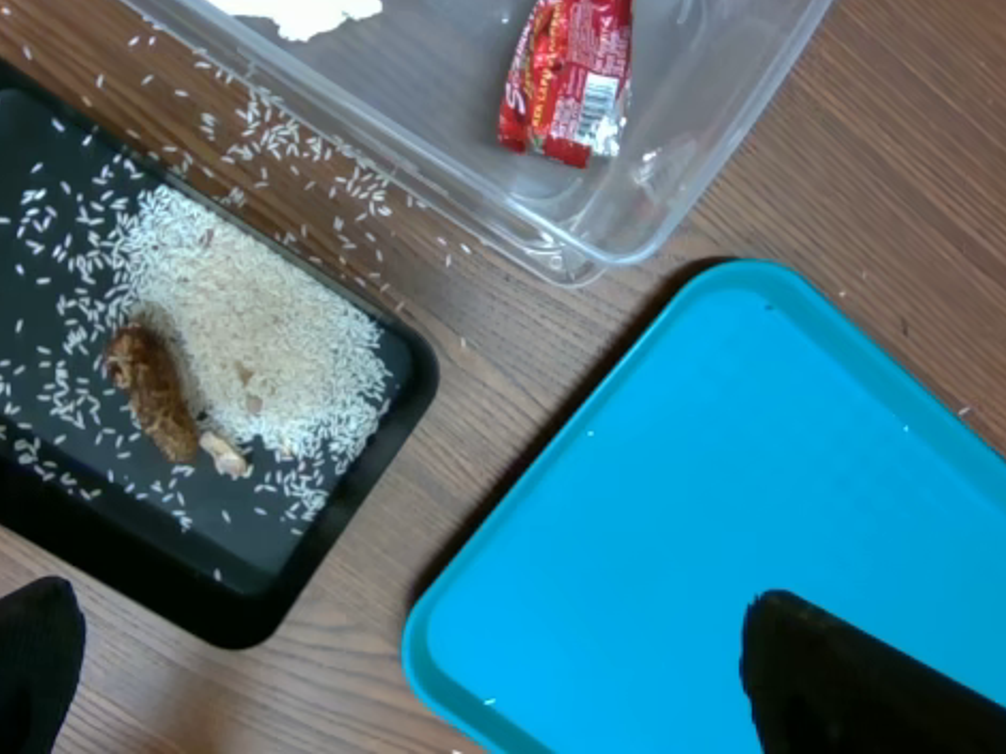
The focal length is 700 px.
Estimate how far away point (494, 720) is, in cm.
39.7
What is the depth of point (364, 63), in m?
0.34
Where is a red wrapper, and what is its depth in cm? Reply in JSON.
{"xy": [569, 71], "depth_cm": 32.1}
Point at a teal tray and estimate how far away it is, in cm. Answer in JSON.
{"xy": [759, 466], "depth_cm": 38.6}
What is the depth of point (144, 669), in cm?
38.1
